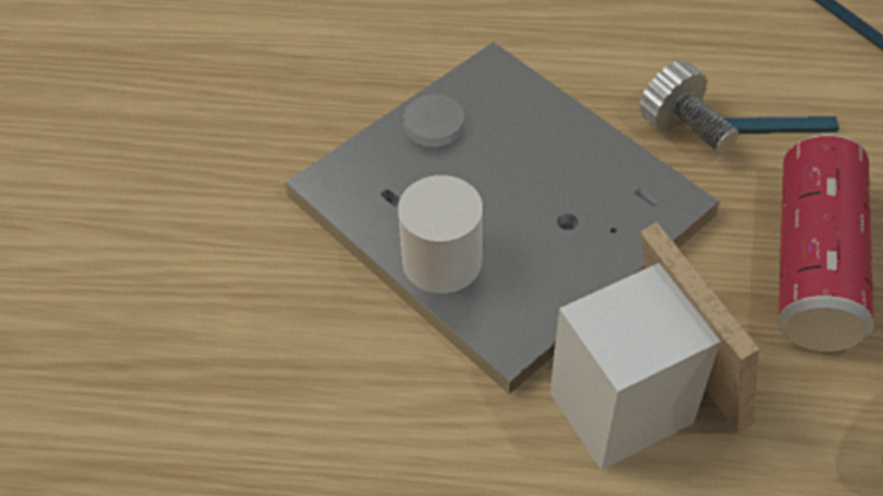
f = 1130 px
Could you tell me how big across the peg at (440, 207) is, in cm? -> 4.9
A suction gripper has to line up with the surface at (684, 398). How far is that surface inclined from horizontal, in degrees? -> 90
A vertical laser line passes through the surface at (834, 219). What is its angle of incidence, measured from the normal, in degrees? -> 3
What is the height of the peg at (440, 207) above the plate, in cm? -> 5.2
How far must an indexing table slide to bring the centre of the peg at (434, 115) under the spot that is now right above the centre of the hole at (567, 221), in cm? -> 12.0
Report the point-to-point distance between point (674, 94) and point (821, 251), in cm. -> 15.7
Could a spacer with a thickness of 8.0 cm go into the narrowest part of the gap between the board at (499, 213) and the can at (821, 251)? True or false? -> false
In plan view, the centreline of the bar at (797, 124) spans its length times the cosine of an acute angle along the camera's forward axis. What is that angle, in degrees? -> 89
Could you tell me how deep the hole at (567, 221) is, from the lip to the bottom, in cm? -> 1.1
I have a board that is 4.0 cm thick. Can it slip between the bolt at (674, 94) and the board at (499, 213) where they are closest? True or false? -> false
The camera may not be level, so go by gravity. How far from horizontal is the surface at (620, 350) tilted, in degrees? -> 0
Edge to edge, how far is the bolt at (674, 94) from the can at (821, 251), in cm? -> 3.4
